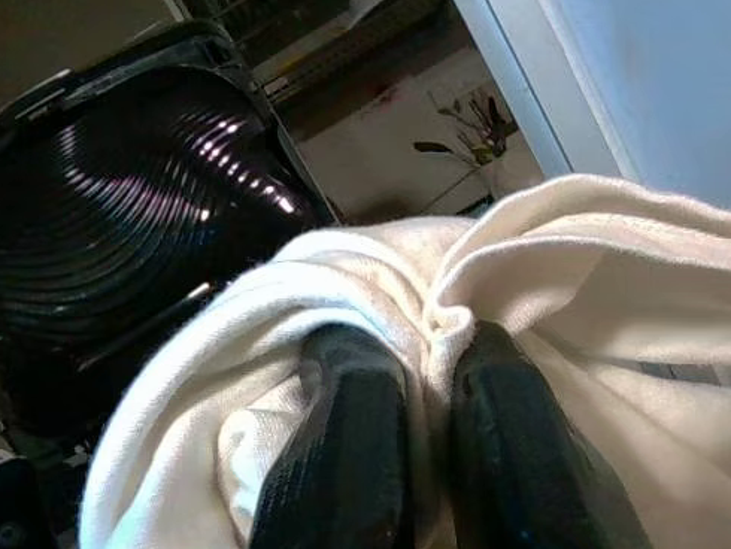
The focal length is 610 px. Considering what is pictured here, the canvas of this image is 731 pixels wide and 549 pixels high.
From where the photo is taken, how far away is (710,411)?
4.29 inches

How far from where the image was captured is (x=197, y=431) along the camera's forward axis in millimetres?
96

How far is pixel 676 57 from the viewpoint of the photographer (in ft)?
0.640

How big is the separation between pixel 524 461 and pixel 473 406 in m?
0.011

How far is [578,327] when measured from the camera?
10.9 cm

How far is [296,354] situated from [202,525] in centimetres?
2.9

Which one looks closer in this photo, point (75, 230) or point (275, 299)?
point (275, 299)

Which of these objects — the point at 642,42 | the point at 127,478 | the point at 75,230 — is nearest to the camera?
the point at 127,478

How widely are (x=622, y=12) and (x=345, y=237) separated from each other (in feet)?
0.532

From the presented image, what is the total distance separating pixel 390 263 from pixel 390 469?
4.3 cm

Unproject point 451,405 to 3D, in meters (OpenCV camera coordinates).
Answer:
(0.011, 0.017, 0.080)

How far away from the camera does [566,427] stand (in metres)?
0.068

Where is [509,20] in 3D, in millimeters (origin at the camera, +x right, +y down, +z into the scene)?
(64, -113, 268)

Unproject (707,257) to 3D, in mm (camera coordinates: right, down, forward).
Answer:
(55, -3, 96)

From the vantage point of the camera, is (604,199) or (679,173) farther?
(679,173)

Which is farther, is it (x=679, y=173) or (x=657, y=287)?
(x=679, y=173)

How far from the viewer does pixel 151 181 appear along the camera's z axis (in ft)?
2.537

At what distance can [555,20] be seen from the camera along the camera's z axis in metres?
0.247

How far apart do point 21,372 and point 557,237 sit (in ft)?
2.818

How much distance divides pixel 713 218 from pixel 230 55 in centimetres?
75.7

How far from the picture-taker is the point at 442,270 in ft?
0.313

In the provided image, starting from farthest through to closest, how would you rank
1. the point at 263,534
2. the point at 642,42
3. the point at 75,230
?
1. the point at 75,230
2. the point at 642,42
3. the point at 263,534

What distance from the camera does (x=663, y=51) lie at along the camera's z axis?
0.200m
